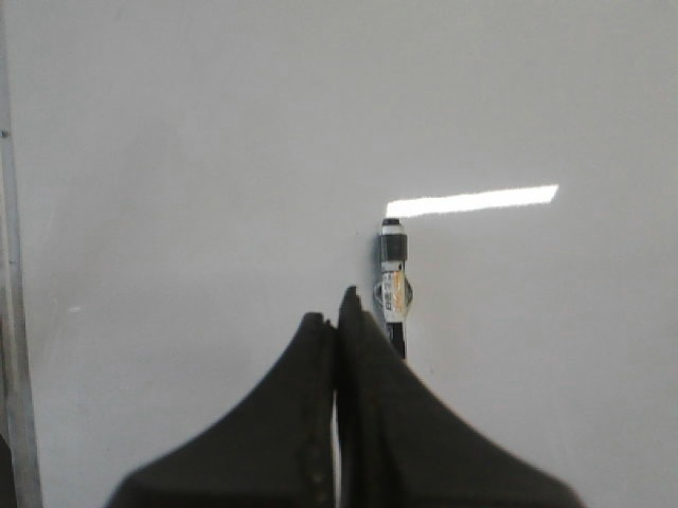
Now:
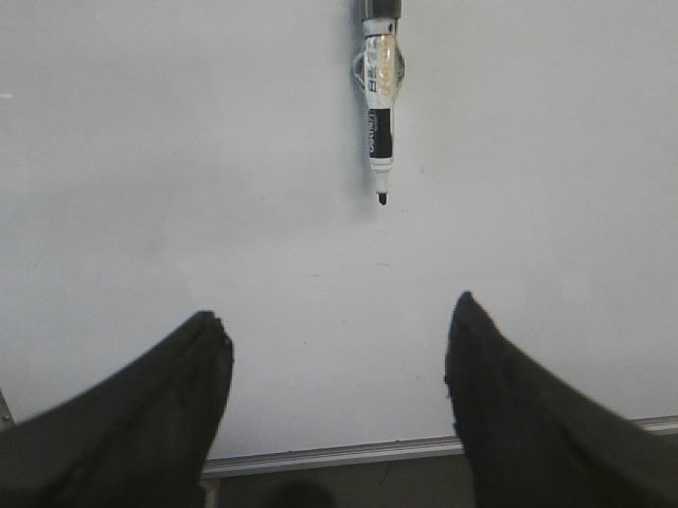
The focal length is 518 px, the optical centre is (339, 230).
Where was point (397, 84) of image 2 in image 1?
[407, 304]
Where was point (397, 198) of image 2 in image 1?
hidden
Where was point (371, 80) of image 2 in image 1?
[387, 302]
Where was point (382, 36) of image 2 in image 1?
[394, 272]
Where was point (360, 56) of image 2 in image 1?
[379, 285]
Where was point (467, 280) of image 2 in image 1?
hidden
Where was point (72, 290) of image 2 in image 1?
hidden
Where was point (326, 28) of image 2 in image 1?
[355, 265]
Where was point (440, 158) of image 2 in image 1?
[445, 361]
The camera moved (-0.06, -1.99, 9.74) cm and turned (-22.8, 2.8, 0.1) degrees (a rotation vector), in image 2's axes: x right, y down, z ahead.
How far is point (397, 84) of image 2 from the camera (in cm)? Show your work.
Match in image 1: (407, 304)
Lens distortion: small
With the camera's turn undone = (407, 304) rotated by (22.8, -2.8, -0.1) degrees = (382, 94)
Parallax in x = 382 − 397 = -15 px
Pixels from centre = 382 − 339 = 43 px
Depth = (focal length × move right − pixels from centre × move ahead) ÷ parallax = (518 × (-0.06) − 43 × 9.74) ÷ (-15) = (-31.08 − 418.82) ÷ (-15) = -449.9 ÷ (-15) = 30.0 cm
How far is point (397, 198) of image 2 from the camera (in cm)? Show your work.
Match in image 1: hidden, so can't triangulate
Depth by eye ≈ 33.9 cm
